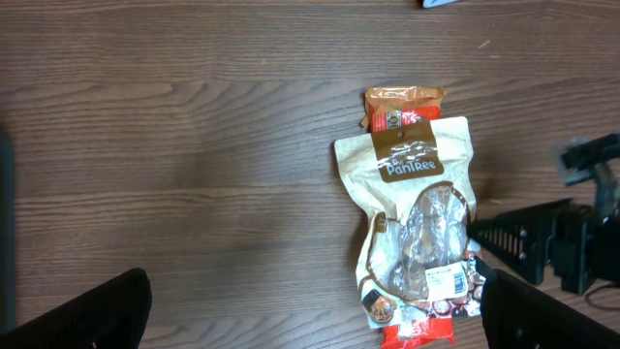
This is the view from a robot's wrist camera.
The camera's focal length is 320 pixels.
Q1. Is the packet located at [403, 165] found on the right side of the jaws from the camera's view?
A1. yes

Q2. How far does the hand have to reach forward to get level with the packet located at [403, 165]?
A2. ~25.5 cm

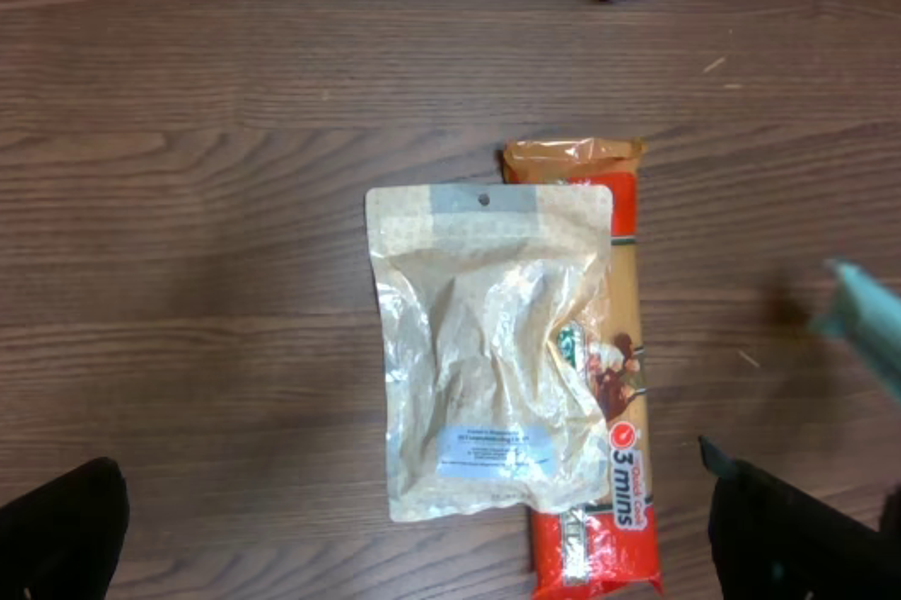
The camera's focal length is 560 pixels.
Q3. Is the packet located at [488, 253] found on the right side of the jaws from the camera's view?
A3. yes

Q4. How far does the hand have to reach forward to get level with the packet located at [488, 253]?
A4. ~27.7 cm

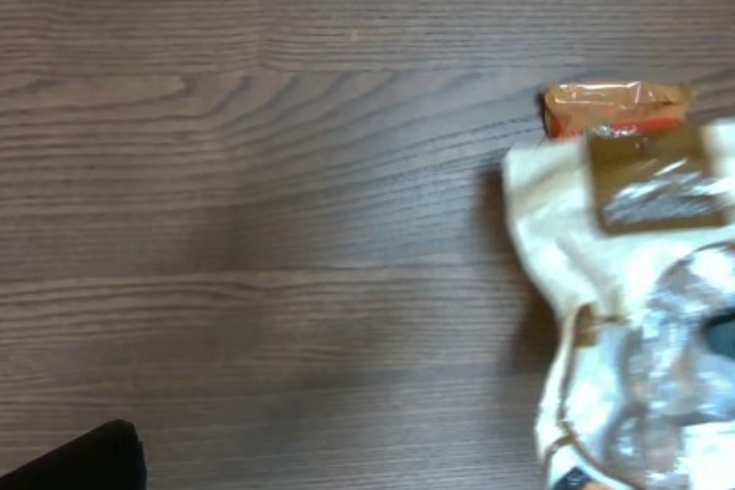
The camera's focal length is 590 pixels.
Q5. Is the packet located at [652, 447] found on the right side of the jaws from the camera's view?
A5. yes

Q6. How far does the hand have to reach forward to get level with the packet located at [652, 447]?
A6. ~16.6 cm

